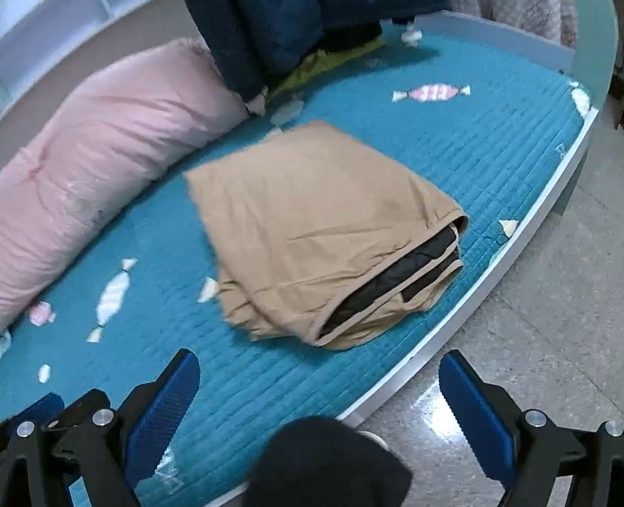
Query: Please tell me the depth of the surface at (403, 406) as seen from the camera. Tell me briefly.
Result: Looks like 66.1 cm.
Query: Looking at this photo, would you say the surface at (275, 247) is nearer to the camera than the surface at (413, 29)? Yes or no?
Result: yes
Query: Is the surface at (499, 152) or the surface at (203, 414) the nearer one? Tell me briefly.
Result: The surface at (203, 414) is in front.
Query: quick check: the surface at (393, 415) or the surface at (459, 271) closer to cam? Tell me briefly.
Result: That's the surface at (459, 271).
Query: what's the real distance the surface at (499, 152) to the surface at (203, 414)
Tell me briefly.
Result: 54.2 cm or so.
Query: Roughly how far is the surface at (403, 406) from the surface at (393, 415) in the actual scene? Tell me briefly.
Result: Estimated: 3.1 cm.
